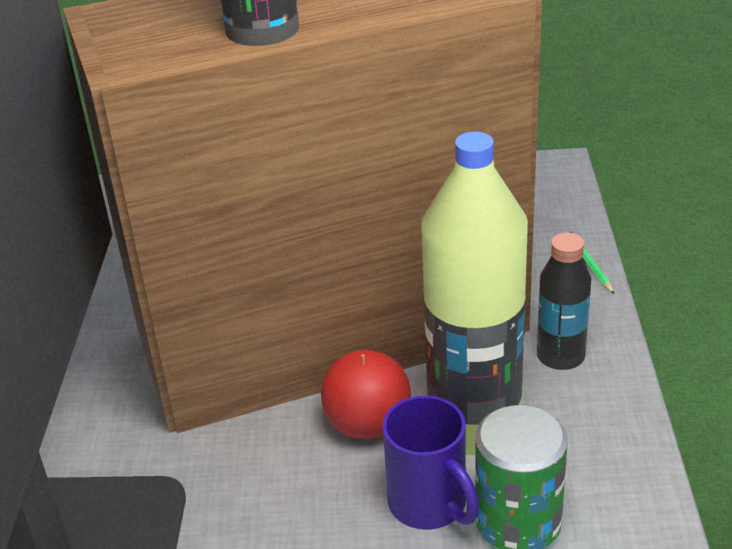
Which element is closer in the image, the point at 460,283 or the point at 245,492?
the point at 460,283

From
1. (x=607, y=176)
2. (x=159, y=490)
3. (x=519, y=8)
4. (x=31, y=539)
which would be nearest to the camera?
(x=31, y=539)

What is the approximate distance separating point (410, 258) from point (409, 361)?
0.420 ft

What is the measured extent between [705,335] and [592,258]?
107.8 centimetres

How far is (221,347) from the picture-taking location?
108.3 centimetres

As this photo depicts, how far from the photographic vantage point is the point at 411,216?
1069mm

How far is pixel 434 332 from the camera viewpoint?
1014 millimetres

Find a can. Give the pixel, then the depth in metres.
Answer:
(520, 477), 0.926 metres

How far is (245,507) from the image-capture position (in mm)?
1047

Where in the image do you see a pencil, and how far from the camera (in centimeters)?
(597,270), 127.3 centimeters

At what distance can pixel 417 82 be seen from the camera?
0.988 metres

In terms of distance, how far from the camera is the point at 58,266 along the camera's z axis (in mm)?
968

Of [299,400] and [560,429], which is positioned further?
[299,400]

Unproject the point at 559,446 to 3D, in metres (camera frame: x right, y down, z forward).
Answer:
(0.154, 0.137, 0.935)

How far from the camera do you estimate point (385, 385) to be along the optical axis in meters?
1.062

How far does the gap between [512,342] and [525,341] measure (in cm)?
19.3

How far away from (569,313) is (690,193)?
1.662m

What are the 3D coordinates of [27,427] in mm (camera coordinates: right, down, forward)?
(-255, 115, 884)

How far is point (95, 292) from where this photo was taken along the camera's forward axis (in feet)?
4.289
